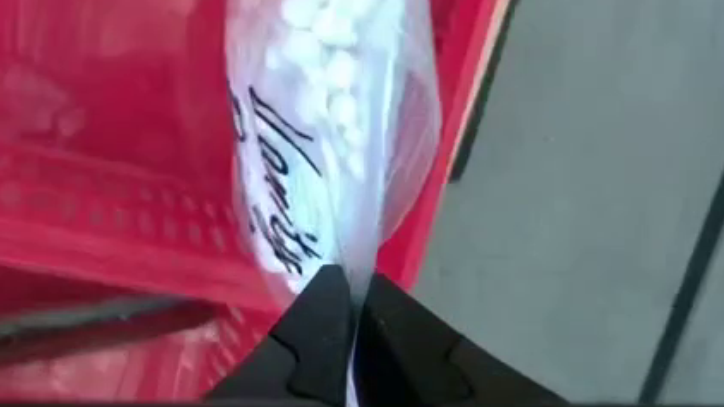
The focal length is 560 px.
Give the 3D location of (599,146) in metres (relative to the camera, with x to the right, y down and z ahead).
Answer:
(0.549, -0.133, 1.372)

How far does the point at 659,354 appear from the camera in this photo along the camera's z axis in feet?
5.302

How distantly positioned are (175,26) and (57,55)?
0.038 metres

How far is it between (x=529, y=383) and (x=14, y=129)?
0.165m

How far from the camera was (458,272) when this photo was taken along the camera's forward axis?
127.0cm

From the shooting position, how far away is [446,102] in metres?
0.165

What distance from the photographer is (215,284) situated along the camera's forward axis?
0.142 m

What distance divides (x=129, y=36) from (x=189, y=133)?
1.43 inches

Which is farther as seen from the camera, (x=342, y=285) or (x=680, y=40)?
(x=680, y=40)

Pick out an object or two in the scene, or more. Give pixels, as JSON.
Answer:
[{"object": "white packet", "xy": [338, 88]}]

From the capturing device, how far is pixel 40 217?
12.5 cm

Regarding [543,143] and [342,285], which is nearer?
[342,285]

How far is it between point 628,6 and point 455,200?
23.80 inches

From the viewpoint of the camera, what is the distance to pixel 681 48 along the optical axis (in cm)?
142.1

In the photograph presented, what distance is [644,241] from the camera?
1.492 m

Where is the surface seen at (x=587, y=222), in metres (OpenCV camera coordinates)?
(0.532, 0.044, 1.402)

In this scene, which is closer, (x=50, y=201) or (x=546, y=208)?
(x=50, y=201)

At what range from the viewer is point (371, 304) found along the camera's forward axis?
0.286 feet
